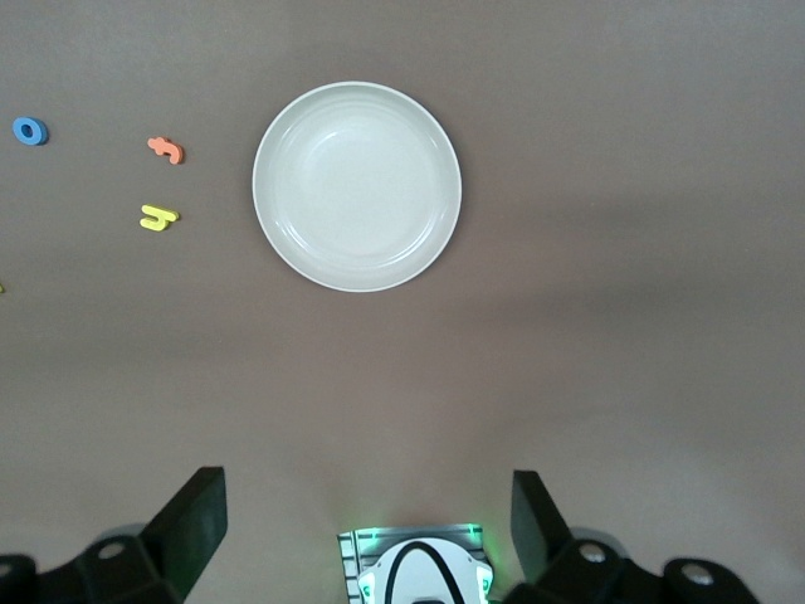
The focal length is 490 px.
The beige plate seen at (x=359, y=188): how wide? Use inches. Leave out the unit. 7.9
